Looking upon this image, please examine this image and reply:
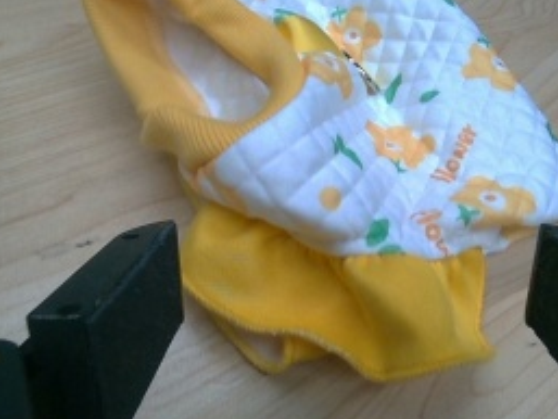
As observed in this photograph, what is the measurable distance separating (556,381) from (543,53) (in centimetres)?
19.4

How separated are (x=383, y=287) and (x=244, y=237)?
0.045m

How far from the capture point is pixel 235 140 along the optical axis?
0.132m

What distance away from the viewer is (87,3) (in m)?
0.177

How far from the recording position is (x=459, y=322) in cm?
11.7

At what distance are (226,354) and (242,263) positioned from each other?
0.096 ft

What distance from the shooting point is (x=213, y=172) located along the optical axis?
135mm

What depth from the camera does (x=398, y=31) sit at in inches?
8.27

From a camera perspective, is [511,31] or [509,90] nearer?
[509,90]

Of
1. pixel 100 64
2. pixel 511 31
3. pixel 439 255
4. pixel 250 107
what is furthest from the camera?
pixel 511 31

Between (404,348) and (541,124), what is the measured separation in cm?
11.6

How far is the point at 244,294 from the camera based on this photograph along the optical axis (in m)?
0.137

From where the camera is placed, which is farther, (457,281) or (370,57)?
(370,57)

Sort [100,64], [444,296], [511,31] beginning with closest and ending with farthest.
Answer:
1. [444,296]
2. [100,64]
3. [511,31]

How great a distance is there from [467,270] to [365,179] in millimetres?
49

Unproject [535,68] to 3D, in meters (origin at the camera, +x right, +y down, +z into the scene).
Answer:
(0.141, -0.078, 0.251)

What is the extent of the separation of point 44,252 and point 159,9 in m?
0.099

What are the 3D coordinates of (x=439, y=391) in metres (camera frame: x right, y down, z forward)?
(0.051, 0.058, 0.144)

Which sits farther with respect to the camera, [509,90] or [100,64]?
[100,64]

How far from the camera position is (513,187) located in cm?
15.4

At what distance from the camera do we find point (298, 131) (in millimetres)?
136

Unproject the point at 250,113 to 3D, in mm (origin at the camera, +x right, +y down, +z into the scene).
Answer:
(-10, -33, 166)

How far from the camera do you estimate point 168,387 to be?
0.137 metres
